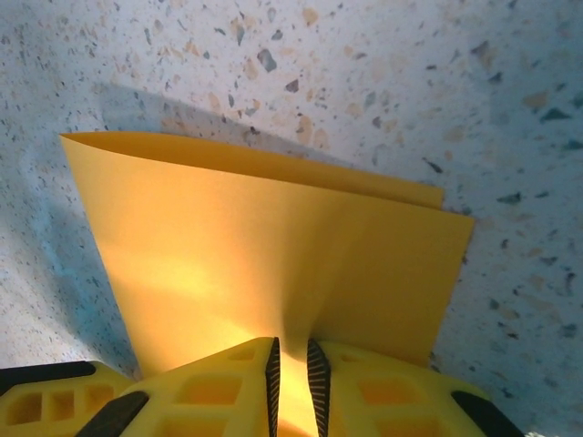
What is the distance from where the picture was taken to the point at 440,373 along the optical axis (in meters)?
0.074

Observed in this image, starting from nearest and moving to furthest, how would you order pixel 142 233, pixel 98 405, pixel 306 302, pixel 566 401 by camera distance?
pixel 566 401 < pixel 306 302 < pixel 142 233 < pixel 98 405

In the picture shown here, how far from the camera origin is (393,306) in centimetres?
7.3

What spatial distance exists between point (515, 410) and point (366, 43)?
0.073m

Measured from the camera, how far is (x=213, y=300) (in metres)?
0.103

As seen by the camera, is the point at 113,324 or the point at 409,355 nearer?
the point at 409,355

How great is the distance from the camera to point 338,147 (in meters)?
0.069

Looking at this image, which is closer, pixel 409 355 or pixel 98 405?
pixel 409 355

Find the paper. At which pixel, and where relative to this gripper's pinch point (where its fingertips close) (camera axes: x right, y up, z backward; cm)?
[273,246], offset (-0.6, 2.9, 1.0)

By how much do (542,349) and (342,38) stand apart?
64mm

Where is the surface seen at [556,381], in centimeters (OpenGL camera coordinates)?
(4.6, -2.8, -6.2)

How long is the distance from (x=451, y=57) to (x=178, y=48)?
5.9 centimetres

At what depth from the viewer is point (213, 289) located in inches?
3.94

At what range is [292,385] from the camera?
10.0 cm

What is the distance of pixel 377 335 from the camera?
0.078 meters

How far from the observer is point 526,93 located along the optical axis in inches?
1.98

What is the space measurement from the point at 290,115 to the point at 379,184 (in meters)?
0.023

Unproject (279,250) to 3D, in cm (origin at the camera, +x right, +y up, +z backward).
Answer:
(-0.3, -0.7, -8.3)
